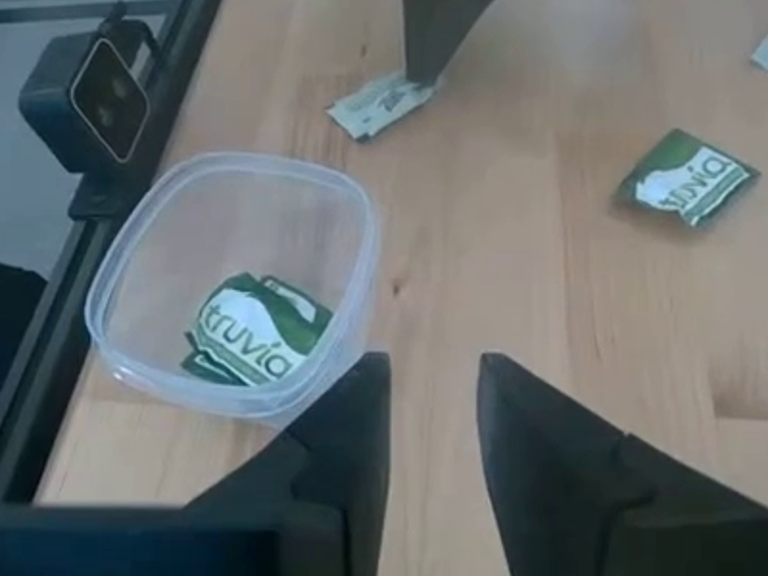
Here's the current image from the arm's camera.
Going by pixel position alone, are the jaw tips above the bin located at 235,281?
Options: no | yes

no

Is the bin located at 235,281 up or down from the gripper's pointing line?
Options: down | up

down

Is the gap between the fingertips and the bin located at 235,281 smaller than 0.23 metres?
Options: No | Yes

Yes

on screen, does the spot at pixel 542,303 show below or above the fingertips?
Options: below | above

above

